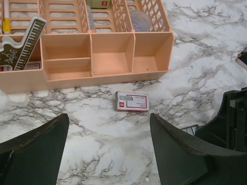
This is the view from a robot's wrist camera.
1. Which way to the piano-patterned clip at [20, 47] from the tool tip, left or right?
left
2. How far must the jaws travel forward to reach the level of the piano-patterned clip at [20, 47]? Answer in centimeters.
approximately 14.1 centimeters
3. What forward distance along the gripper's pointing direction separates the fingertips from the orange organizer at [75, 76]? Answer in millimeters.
approximately 167 millimeters
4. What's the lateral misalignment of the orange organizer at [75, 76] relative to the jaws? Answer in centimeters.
7.5 centimeters left
